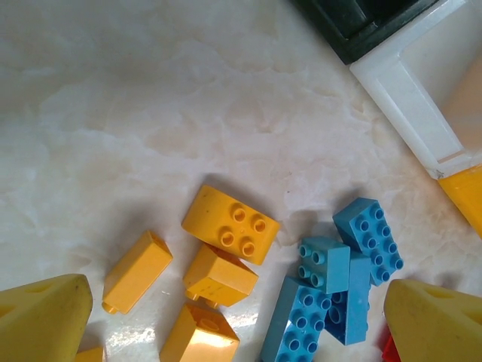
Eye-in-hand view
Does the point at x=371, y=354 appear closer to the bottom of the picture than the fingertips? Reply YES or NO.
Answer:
YES.
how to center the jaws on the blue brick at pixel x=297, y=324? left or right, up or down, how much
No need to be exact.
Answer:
2 in to the right, 4 in down.
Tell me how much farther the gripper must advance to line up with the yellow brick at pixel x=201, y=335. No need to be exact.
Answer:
Around 2 in.
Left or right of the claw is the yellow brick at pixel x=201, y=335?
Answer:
Left.
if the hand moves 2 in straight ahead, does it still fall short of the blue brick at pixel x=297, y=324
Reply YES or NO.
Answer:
YES.
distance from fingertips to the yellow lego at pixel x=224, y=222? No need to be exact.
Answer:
Around 4 in.
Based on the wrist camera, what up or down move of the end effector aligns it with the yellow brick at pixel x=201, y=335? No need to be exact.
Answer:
3 in down.
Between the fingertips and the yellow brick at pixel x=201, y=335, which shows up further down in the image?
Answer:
The yellow brick at pixel x=201, y=335.
